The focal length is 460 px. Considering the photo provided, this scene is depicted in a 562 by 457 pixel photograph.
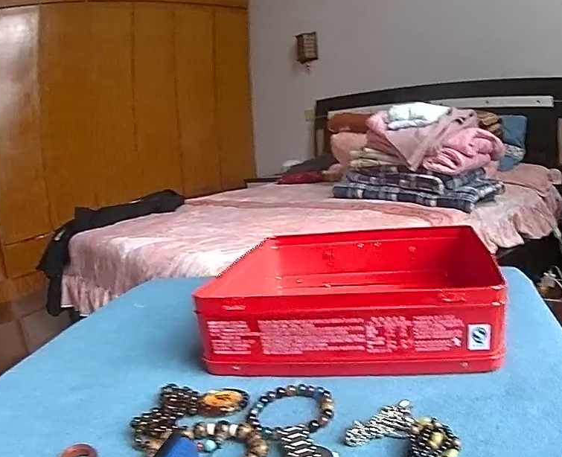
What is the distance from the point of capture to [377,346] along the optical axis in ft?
1.058

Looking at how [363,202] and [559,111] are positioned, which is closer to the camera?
[363,202]

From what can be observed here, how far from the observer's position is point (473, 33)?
243.8 cm

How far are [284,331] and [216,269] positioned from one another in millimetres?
622

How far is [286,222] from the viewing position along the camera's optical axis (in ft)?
4.479

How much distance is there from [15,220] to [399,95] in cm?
276.3

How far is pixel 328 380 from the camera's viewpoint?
33.2 cm

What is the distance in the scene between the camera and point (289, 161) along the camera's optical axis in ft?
12.672

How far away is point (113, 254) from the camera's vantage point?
4.588ft

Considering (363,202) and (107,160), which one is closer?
(363,202)

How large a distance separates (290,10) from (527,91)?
2.172 meters

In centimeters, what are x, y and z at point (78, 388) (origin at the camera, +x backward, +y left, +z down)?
(-37.2, 19.2, 13.4)

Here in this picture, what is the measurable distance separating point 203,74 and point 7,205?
1913mm

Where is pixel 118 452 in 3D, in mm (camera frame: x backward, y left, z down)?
(-271, 117, 143)

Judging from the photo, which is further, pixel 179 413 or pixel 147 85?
pixel 147 85

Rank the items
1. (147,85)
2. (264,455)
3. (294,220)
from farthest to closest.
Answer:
(147,85) → (294,220) → (264,455)

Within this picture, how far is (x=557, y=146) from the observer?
2096 mm

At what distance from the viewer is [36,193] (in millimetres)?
2959

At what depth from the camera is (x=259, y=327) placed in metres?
0.346

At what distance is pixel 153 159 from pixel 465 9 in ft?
8.207

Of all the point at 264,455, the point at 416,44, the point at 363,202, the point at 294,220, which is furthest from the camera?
the point at 416,44

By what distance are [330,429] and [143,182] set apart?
3474 mm

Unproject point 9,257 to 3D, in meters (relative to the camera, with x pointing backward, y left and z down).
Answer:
(-2.844, 1.953, 0.115)
